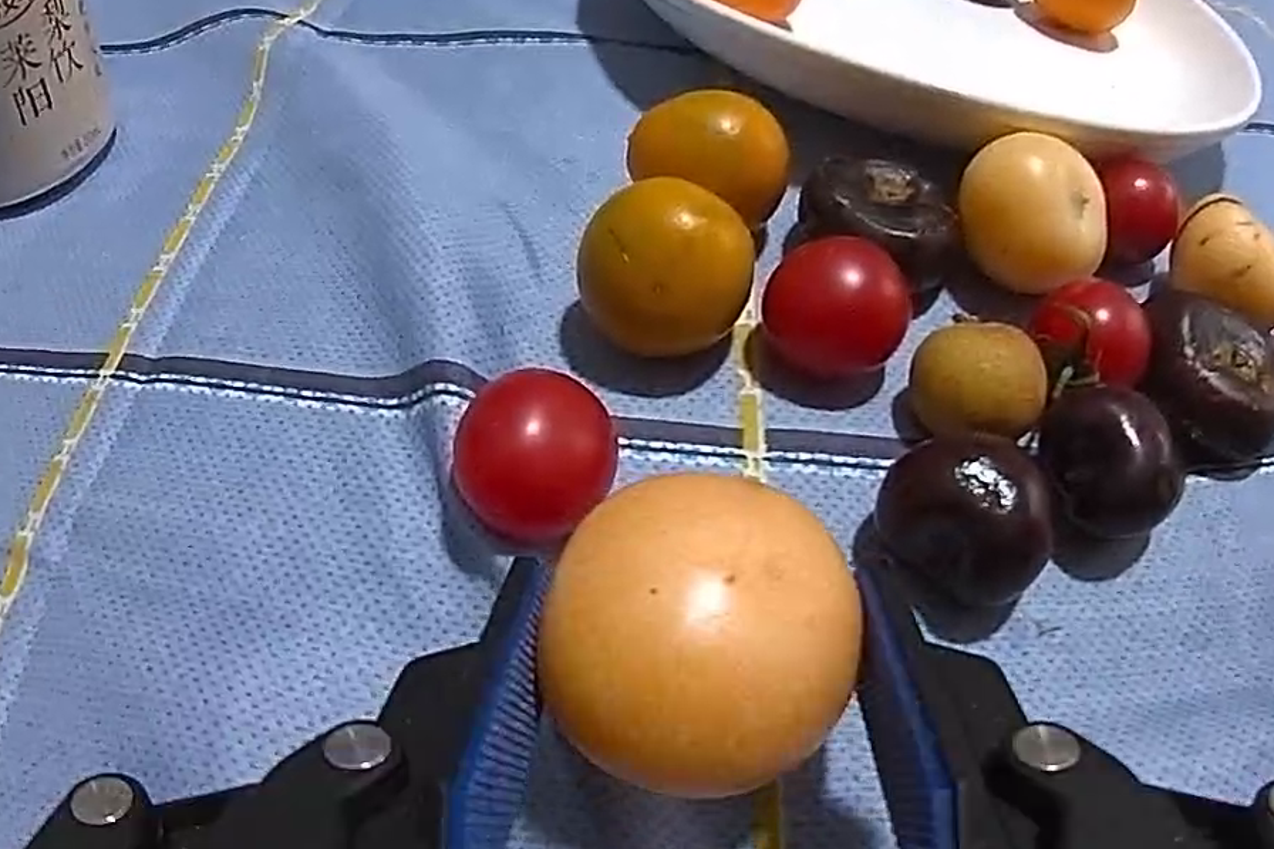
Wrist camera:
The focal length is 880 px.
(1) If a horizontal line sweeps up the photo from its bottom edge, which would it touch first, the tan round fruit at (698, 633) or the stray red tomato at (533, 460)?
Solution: The tan round fruit
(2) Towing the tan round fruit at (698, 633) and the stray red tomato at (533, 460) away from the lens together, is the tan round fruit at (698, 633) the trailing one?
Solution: Yes
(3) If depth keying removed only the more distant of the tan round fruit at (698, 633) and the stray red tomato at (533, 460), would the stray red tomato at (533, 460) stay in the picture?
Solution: No
